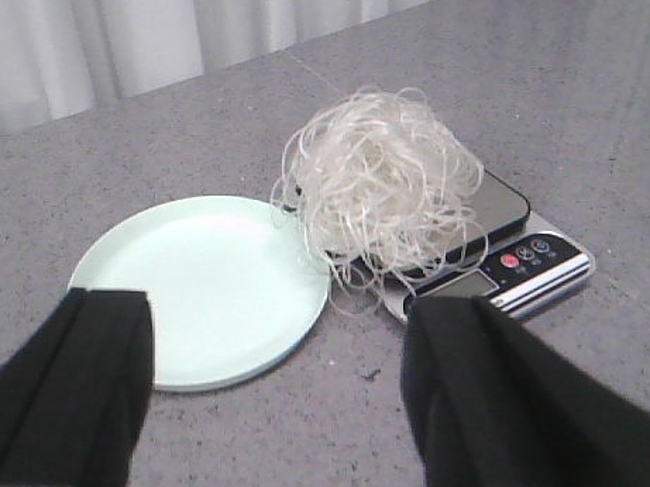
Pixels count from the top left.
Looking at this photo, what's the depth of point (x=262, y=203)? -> About 54.6 cm.
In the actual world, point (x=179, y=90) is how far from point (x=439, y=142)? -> About 35.7 cm, straight-line.
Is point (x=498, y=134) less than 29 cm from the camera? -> no
